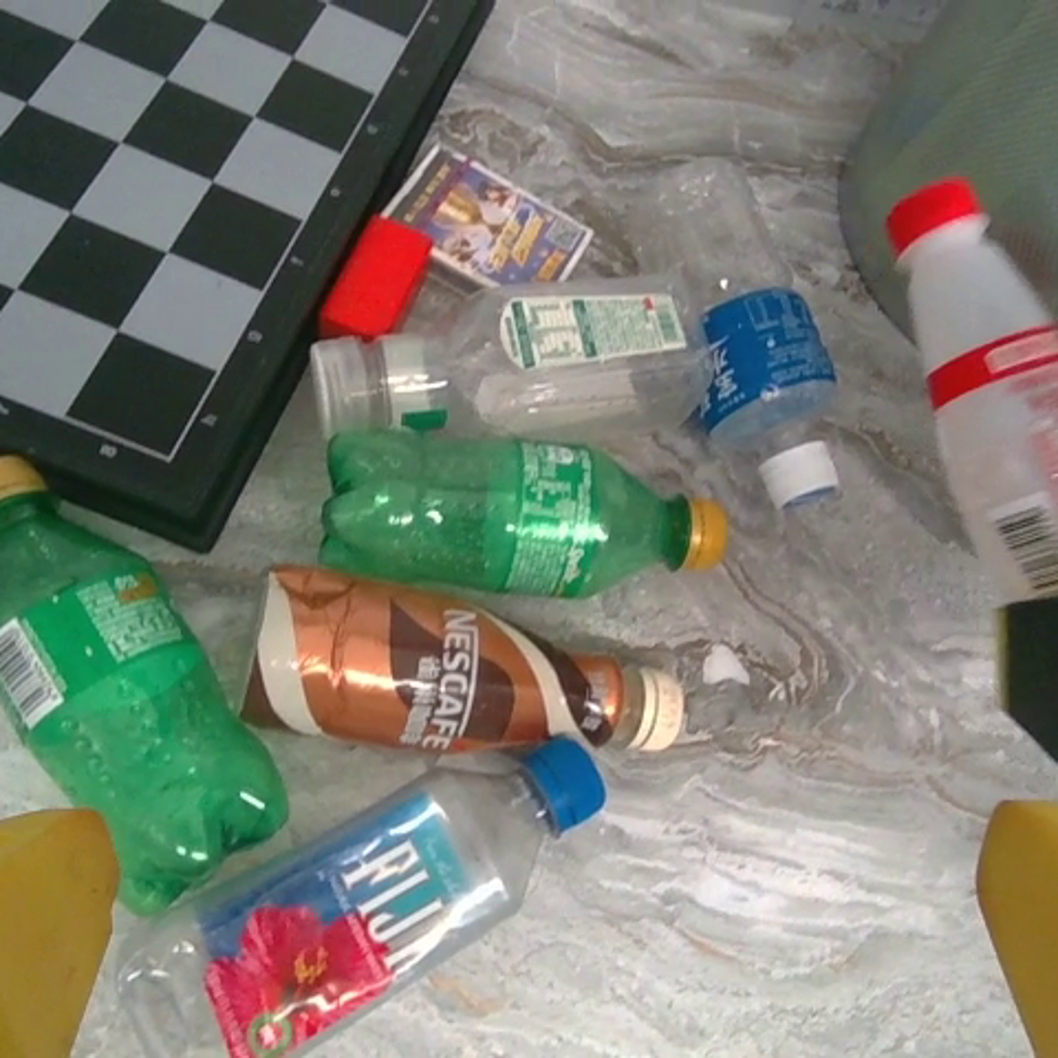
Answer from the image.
[request] Now determine: the chessboard seen at (82, 241) or the green bottle seen at (106, 684), which is farther from the camera?
Options: the green bottle | the chessboard
[reply] the chessboard
[request] How wide should I open the fingers to get around the brown bottle seen at (375, 662)?
Options: 8.5 centimetres | 14.7 centimetres | 4.9 centimetres | 25.4 centimetres
[reply] 4.9 centimetres
[request] Find which of the brown bottle seen at (375, 662) and the red block seen at (380, 281) lies farther from the camera.
Options: the red block | the brown bottle
[reply] the red block
